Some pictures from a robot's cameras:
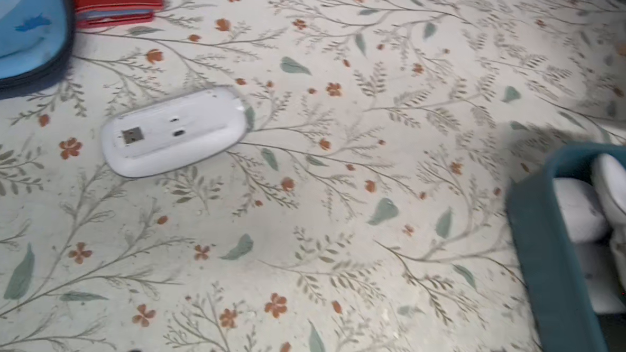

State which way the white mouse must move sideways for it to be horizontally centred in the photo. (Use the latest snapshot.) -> right
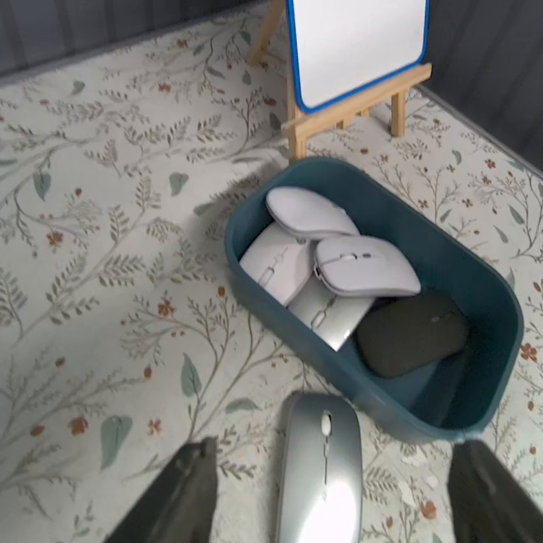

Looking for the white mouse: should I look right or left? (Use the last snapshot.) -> right
